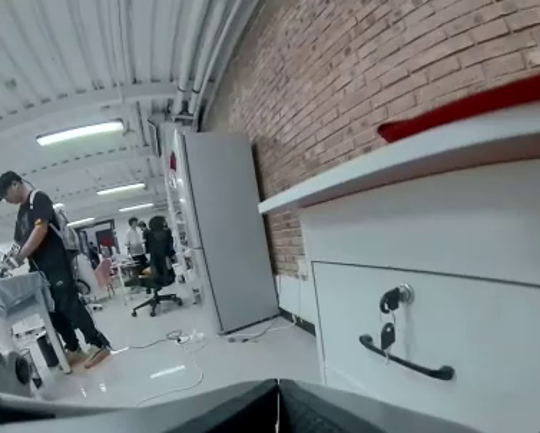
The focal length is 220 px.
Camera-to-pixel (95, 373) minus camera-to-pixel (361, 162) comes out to 0.87 meters.
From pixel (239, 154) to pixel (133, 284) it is 2.01 meters.
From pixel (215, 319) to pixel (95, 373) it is 0.99 meters.
